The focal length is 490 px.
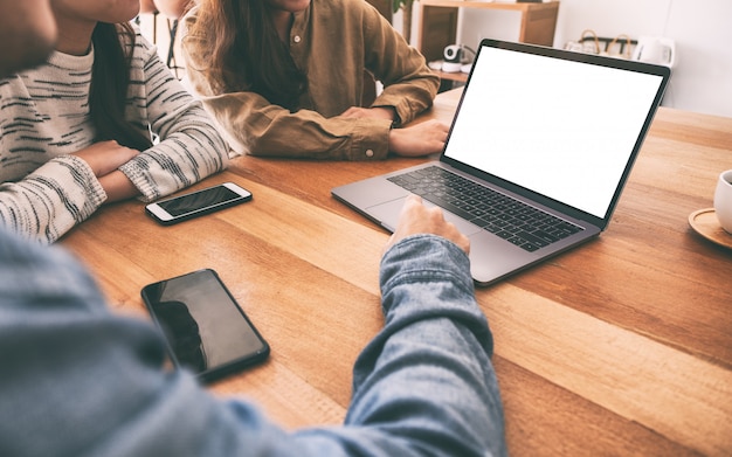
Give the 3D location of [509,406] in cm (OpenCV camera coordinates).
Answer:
(13, 16, 45)

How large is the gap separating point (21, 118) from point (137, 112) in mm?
235

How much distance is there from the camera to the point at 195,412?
228mm

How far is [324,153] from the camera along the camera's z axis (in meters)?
1.05

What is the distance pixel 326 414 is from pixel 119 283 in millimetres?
350

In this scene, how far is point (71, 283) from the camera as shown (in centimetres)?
22

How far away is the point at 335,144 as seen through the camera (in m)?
1.04

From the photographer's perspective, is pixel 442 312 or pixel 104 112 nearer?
pixel 442 312

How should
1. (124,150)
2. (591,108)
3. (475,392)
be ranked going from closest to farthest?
(475,392) < (591,108) < (124,150)

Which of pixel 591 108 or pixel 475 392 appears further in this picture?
pixel 591 108

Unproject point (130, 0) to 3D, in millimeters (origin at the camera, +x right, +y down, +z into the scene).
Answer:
(-424, -411, 891)

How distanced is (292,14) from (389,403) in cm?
122

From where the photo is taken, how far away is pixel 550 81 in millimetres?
826

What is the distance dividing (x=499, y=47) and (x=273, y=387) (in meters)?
0.74

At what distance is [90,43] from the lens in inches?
38.3

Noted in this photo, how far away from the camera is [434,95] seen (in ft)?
4.62

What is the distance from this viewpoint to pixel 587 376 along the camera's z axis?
48 cm

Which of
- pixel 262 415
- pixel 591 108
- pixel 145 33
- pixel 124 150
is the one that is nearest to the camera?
pixel 262 415

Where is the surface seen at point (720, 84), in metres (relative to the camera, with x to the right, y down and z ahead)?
(1.84, -0.74, 2.56)

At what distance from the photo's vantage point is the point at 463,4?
8.91ft

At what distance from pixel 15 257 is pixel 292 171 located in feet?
2.64

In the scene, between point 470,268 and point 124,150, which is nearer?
point 470,268

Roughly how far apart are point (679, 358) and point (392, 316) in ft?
0.98
